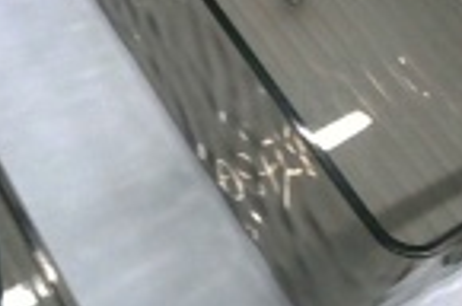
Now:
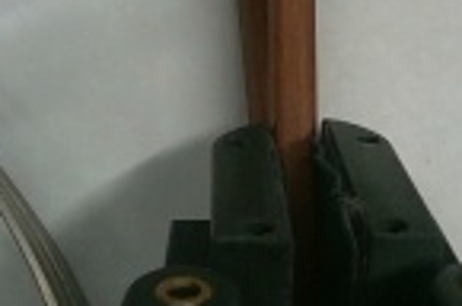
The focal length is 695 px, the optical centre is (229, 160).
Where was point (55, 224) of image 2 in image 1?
out of view
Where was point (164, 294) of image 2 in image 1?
out of view
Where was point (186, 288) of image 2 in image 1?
out of view
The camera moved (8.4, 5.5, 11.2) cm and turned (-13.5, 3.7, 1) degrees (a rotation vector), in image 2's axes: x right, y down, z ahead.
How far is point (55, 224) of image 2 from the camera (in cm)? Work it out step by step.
Same point in image 1: out of view, so can't triangulate
Depth by eye ≈ 11.0 cm
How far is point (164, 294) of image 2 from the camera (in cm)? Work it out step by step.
Same point in image 1: out of view, so can't triangulate
Depth by eye ≈ 7.3 cm
